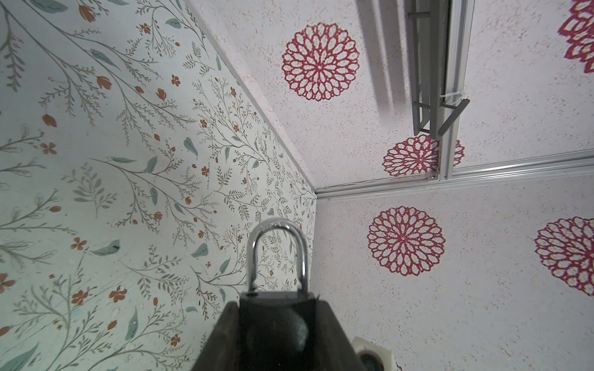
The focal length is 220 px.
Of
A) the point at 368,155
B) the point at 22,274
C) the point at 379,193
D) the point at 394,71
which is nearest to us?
the point at 22,274

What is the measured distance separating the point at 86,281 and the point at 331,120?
583 millimetres

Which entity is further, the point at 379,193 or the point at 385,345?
the point at 379,193

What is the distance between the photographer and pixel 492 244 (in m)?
0.604

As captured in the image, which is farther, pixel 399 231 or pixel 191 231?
pixel 399 231

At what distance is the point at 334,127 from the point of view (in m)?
0.649

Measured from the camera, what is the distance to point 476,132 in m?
0.589

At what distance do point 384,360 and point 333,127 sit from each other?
0.553 m

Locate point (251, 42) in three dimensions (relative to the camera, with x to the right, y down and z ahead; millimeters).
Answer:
(-102, -293, 478)

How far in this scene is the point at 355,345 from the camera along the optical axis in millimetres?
189

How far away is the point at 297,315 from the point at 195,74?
41.8 cm

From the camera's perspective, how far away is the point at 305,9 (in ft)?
1.396

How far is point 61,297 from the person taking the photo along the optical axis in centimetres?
19.4

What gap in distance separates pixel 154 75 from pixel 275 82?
0.300m

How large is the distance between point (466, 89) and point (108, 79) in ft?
2.112

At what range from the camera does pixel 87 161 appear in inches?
8.89

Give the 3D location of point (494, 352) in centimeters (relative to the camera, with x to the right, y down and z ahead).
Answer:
(42.4, 33.6, 51.5)

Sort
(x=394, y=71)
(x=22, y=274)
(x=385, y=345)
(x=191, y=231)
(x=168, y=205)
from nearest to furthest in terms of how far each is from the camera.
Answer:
(x=22, y=274), (x=168, y=205), (x=191, y=231), (x=394, y=71), (x=385, y=345)

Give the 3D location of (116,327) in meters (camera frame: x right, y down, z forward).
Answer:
(-0.202, 0.149, 0.232)

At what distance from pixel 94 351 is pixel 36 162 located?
0.187 metres

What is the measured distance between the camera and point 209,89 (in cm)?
41.0

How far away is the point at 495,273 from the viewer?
577mm

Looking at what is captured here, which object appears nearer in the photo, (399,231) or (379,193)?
(399,231)
